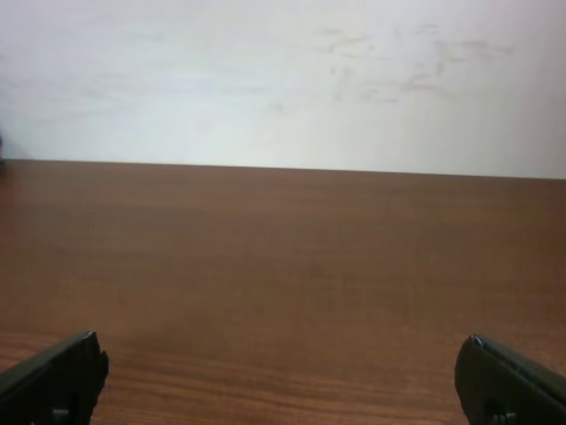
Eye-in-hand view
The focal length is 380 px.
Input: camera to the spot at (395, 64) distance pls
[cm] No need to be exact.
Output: 53 cm or so.
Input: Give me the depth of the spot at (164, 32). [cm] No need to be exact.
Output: Maybe 55 cm.
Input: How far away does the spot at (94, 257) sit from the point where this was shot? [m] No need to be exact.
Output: I'd say 0.42 m.
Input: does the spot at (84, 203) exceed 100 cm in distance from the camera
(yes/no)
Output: No.
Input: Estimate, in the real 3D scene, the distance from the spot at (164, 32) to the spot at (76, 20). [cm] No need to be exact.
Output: Best guess: 13 cm.
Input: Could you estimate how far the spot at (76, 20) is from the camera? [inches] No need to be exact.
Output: It's about 22 in away.
